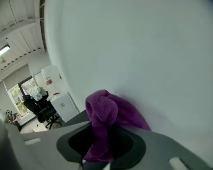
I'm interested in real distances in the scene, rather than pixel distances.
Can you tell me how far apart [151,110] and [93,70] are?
17.5 cm

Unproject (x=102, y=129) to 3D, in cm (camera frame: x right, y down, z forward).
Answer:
(-0.6, 6.6, 8.1)

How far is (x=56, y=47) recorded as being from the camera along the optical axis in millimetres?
408

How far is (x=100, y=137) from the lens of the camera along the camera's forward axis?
0.259 feet

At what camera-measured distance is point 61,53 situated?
0.373m

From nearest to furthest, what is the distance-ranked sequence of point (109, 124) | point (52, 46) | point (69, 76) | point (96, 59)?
point (109, 124) → point (96, 59) → point (69, 76) → point (52, 46)

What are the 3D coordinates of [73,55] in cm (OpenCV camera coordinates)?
(-13.3, -12.3, 23.3)

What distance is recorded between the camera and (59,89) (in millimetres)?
847

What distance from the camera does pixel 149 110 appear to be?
10.5cm

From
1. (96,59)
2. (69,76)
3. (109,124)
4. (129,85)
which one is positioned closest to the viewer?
(109,124)

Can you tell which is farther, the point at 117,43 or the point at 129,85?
the point at 129,85

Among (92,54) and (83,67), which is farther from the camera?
(83,67)

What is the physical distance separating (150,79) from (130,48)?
0.177 feet

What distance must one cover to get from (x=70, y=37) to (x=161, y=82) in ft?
0.972

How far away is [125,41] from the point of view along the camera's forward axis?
8.6 centimetres

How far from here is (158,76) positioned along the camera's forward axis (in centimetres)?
7.5

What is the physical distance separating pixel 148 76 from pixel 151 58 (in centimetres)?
2.6

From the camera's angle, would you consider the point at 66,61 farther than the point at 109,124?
Yes

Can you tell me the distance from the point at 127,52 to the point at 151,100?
0.090 metres

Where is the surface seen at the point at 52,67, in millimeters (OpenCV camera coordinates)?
(-791, -277, 767)

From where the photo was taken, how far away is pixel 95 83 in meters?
0.206

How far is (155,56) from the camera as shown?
0.067 metres

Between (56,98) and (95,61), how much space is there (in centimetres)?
93.0
